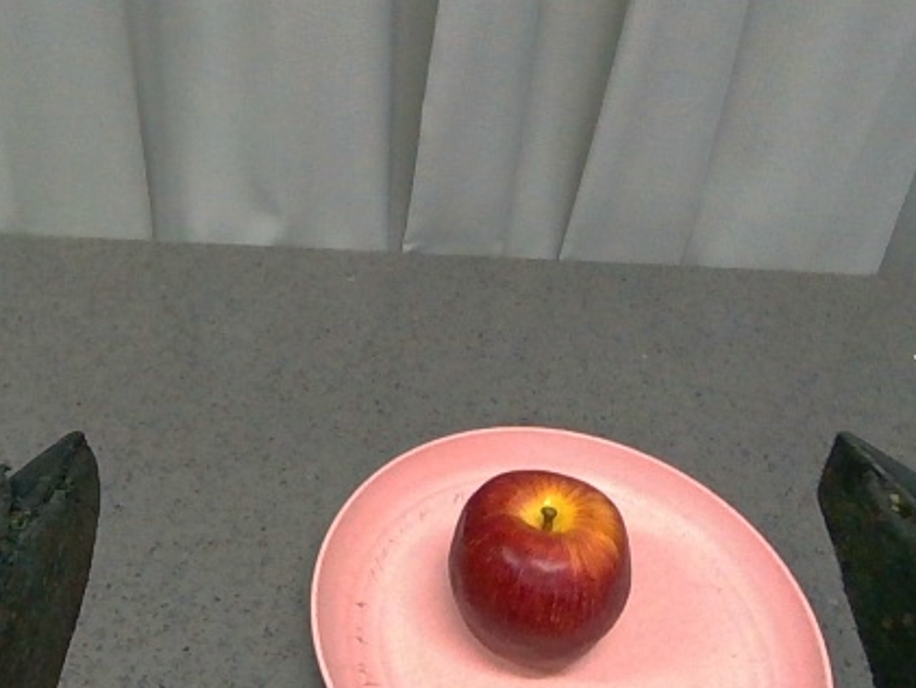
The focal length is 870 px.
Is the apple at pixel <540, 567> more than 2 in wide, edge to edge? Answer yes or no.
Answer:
Yes
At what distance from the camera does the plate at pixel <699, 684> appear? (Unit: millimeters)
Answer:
384 mm or so.
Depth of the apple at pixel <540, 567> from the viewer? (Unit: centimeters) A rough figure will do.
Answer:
About 35 cm.
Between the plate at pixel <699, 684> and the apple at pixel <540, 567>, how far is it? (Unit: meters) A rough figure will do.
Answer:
About 0.11 m apart.
